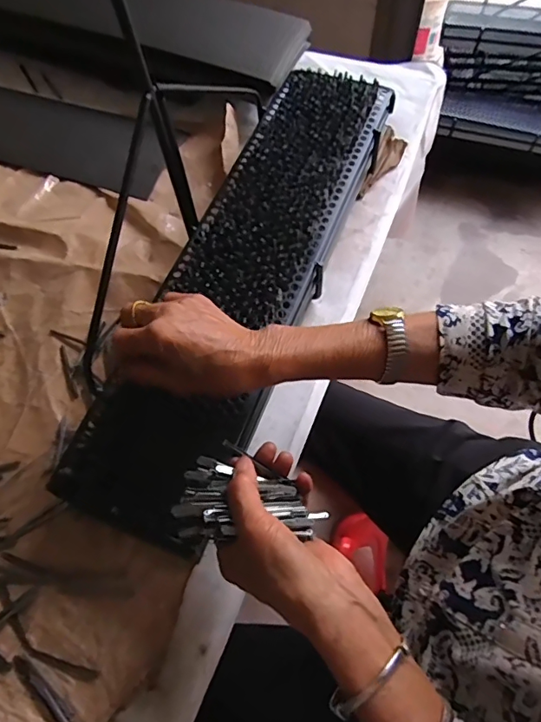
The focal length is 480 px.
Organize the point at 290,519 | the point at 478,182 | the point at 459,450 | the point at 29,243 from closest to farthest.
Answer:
the point at 290,519 < the point at 459,450 < the point at 29,243 < the point at 478,182

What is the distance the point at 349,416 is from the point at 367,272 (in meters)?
0.177

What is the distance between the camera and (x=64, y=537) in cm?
45.9

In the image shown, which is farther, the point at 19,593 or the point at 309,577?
the point at 19,593

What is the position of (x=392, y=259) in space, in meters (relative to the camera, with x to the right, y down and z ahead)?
(0.350, -0.290, 1.387)

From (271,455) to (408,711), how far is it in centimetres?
18.1

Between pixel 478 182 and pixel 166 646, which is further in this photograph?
pixel 478 182

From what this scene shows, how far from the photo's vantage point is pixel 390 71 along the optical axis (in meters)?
0.779

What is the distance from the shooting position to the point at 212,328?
38.2 centimetres

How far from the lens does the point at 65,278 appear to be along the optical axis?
58.1 centimetres

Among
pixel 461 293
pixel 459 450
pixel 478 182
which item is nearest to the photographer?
pixel 459 450

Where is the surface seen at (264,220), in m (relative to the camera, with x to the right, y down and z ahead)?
(-0.006, -0.150, 0.518)

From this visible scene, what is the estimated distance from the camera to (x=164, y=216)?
629mm

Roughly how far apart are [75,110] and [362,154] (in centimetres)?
46.2

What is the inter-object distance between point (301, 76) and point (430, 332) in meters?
0.451

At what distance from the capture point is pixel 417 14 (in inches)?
54.03

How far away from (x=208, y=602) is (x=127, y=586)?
75 millimetres

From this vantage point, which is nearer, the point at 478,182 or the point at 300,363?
the point at 300,363

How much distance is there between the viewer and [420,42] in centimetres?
175.7

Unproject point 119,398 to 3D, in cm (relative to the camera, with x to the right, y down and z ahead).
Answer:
(-14.2, 3.5, 45.3)

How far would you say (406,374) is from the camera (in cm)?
39.9

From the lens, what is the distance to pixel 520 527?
374 mm

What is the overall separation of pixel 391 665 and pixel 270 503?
12.5 centimetres
